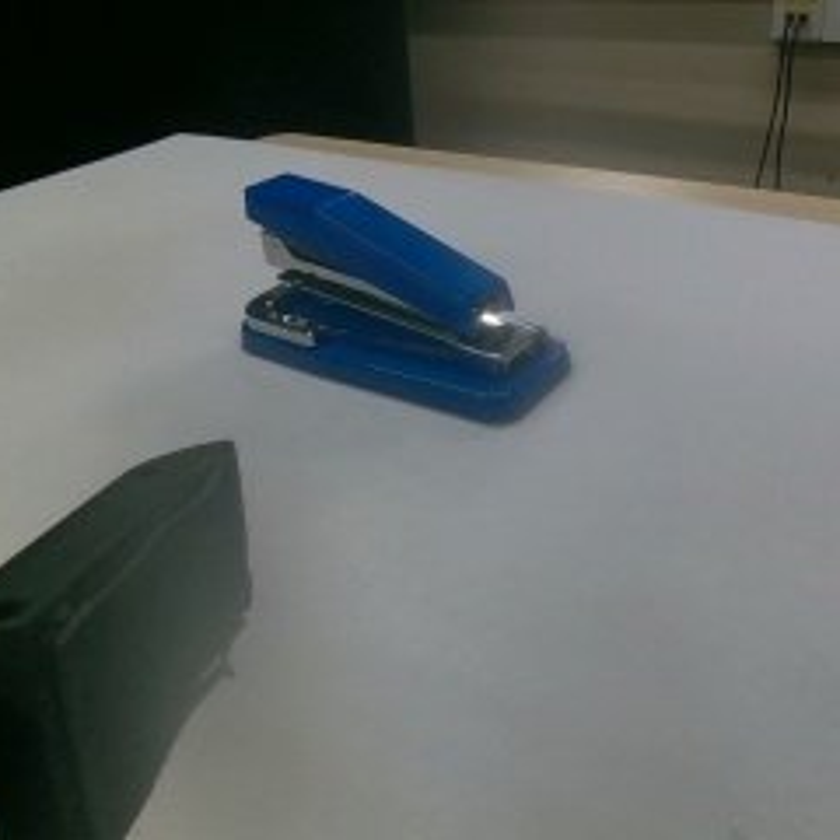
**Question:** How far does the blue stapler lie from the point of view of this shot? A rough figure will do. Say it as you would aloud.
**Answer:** twenty-eight centimetres

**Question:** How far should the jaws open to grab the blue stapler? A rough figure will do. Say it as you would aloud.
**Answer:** six centimetres

